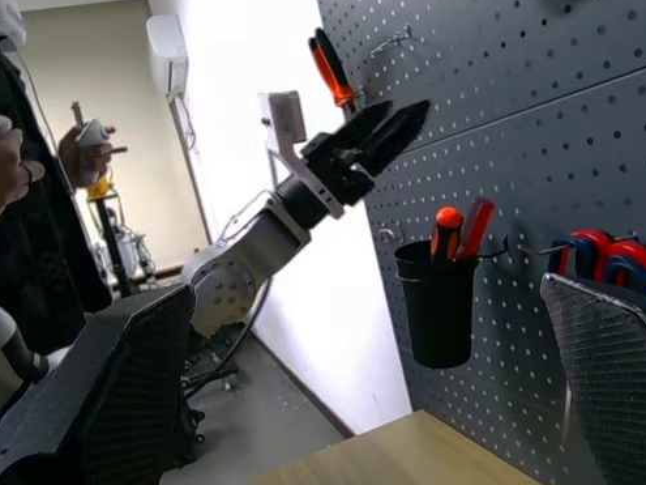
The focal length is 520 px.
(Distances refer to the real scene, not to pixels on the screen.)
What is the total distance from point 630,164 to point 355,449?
21.37 inches

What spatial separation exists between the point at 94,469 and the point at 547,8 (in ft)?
1.427

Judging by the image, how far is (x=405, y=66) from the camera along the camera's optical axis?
0.599 m

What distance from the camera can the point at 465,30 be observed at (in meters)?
0.484

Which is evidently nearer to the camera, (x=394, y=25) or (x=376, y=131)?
(x=376, y=131)

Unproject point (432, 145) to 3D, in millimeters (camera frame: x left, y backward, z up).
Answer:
(-124, -586, 109)

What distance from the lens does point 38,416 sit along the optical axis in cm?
6.1

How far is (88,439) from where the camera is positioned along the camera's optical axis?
0.060 meters

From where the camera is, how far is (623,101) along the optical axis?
1.151 feet

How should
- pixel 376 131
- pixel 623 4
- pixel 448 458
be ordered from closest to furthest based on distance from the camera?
pixel 623 4, pixel 376 131, pixel 448 458

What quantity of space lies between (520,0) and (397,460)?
0.550m

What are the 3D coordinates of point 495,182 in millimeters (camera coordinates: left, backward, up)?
(-166, -498, 58)

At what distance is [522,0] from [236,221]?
0.955ft

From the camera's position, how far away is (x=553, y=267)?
0.394m

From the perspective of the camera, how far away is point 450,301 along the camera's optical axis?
1.606ft

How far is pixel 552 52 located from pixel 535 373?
31.0cm

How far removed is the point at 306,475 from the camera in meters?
0.704

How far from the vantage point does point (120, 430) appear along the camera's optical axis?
6.7 cm

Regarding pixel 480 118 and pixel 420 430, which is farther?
pixel 420 430

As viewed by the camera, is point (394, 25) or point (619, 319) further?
point (394, 25)

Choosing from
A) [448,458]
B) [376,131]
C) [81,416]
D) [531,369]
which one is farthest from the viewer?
[448,458]

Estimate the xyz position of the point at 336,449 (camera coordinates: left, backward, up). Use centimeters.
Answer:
(-1.9, -74.9, -30.8)

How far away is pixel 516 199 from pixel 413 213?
210mm
